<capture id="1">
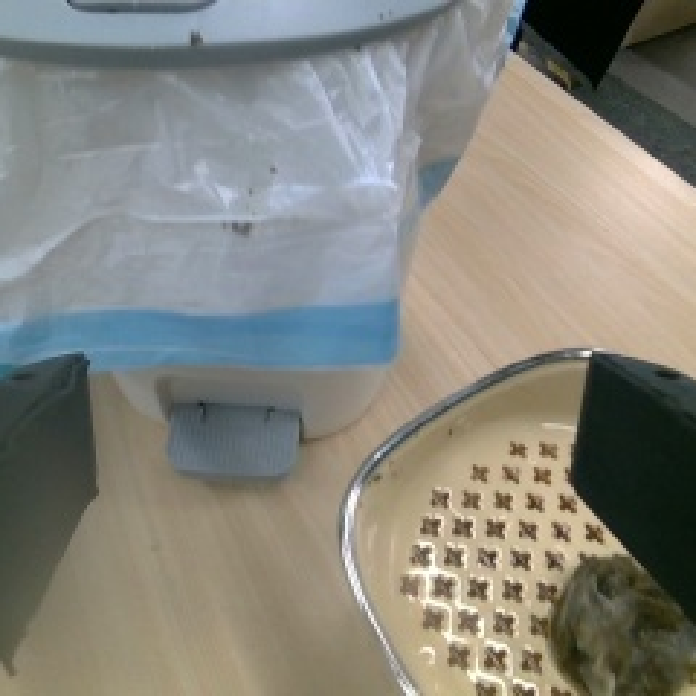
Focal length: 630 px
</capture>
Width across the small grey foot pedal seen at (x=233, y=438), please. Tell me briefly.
It's about 3.8 cm across.

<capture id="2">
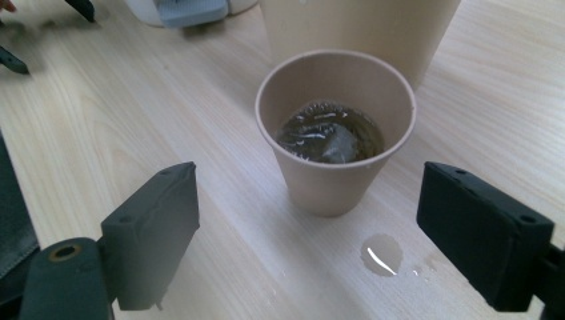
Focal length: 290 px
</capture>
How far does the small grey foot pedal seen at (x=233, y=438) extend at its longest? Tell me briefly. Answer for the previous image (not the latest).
I'd put the small grey foot pedal seen at (x=233, y=438) at 6.7 cm.

